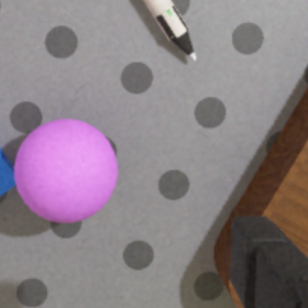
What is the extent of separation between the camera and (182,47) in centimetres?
27.2

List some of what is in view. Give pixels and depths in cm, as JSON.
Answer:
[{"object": "ball", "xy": [66, 170], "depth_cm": 24.2}]

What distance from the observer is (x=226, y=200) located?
299 mm

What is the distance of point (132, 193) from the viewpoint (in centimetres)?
29.2

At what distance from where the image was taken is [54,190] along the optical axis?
0.243 metres

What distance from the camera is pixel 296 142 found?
275mm
